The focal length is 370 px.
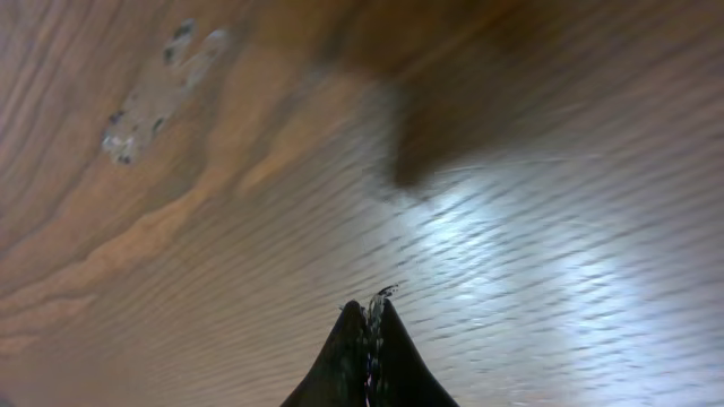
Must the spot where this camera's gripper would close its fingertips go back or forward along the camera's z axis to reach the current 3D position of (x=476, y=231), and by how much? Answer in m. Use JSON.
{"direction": "forward", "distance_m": 0.024}

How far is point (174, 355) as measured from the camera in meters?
0.220

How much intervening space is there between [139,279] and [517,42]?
201mm

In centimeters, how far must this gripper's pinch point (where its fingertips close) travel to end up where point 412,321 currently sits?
5.8

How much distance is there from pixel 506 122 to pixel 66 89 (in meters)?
0.163

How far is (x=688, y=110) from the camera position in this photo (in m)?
0.086

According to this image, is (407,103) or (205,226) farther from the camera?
(205,226)

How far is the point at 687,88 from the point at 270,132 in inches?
4.46

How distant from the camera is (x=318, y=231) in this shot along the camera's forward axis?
0.139 meters

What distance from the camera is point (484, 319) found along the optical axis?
135 mm

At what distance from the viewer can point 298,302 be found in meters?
0.162

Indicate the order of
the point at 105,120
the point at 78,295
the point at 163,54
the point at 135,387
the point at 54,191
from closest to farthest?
the point at 163,54 → the point at 105,120 → the point at 54,191 → the point at 78,295 → the point at 135,387

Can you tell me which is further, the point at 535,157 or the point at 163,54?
the point at 163,54

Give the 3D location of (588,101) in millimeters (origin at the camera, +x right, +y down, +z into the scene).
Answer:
(58, -25, 92)

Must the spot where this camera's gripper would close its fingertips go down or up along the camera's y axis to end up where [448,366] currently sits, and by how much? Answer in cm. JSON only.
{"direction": "down", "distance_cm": 3.4}

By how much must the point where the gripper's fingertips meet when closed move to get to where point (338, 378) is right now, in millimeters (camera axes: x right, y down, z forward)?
(-3, -5, -32)

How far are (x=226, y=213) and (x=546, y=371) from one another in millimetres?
139

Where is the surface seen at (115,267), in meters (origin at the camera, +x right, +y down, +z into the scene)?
(-0.129, 0.035, 0.193)

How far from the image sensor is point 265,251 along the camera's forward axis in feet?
0.501

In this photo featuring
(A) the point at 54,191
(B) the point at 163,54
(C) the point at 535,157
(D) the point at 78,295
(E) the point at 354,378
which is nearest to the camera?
(E) the point at 354,378

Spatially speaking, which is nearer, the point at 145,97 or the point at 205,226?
the point at 145,97

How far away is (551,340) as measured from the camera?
0.131 metres

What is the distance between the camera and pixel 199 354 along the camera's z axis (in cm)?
21.0

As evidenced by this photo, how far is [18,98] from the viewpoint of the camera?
0.154 metres

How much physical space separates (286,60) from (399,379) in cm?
9.2

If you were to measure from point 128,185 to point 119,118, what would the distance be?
0.032 meters

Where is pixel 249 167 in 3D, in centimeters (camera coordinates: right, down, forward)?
(-4.0, -1.2, 13.4)
